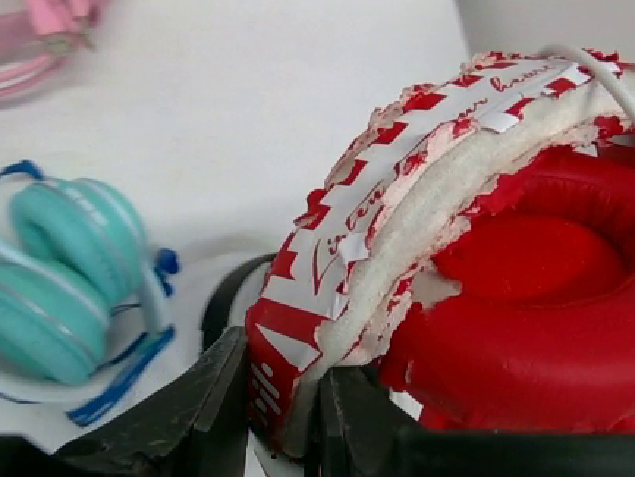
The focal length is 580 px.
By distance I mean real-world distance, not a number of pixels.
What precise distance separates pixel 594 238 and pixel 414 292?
0.049 m

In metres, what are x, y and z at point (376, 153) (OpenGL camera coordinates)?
(0.012, 0.018, -0.122)

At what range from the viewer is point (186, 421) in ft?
0.274

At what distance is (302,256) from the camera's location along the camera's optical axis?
11.8 cm

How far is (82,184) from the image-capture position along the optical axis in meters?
0.351

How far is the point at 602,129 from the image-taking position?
128mm

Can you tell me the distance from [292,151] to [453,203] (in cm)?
44.2

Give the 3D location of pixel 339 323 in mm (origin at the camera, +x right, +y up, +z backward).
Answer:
(4, -16, -108)

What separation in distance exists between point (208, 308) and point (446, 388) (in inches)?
11.88

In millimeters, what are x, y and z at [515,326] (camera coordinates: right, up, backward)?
(41, -18, -119)

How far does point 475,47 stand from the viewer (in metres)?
0.814

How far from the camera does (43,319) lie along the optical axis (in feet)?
1.003

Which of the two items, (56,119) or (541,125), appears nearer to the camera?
(541,125)

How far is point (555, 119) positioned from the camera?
11.8 centimetres

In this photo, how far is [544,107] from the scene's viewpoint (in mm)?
118

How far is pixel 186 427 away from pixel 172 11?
0.475 meters

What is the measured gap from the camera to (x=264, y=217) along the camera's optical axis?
20.06 inches

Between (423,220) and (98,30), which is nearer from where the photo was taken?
(423,220)

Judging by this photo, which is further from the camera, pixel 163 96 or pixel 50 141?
pixel 163 96

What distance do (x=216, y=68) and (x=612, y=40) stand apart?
1.531 feet

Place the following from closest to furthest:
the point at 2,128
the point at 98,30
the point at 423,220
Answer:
the point at 423,220 < the point at 2,128 < the point at 98,30

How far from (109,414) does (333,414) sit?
0.312 metres

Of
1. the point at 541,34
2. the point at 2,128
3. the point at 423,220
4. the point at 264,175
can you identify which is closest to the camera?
the point at 423,220
